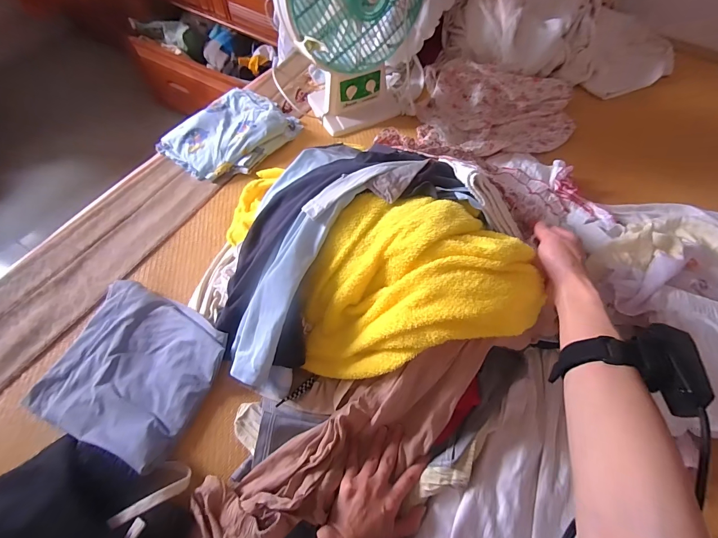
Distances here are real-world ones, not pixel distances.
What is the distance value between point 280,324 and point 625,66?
3.589ft

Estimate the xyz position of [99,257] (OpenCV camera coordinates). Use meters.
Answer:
(-0.461, -0.021, 0.582)

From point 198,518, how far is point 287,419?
0.469 ft

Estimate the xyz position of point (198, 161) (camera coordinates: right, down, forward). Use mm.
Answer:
(-331, -222, 677)

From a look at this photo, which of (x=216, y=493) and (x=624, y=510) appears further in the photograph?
(x=216, y=493)

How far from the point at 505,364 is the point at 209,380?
0.425 meters

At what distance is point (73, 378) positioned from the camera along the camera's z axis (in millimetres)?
476

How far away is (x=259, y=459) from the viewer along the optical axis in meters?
0.429

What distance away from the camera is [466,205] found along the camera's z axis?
425mm

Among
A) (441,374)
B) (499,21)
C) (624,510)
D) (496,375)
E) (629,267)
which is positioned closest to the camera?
(624,510)

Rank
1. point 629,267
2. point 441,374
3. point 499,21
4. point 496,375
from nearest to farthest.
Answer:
point 441,374 → point 496,375 → point 629,267 → point 499,21

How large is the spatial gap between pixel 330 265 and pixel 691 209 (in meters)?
0.711

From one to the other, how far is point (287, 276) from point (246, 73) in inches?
41.65

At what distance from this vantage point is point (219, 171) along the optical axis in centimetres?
67.1

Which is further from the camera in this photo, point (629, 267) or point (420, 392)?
point (629, 267)

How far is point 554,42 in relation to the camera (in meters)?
0.729

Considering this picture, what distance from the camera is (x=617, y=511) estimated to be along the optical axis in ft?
0.653

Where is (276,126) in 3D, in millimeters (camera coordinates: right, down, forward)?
(-181, -311, 715)

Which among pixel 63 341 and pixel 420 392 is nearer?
pixel 420 392

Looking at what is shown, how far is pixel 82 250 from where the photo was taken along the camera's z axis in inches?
23.06

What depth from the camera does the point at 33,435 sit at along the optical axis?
0.445 m

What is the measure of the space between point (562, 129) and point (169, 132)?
88.2cm

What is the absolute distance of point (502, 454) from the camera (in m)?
0.436
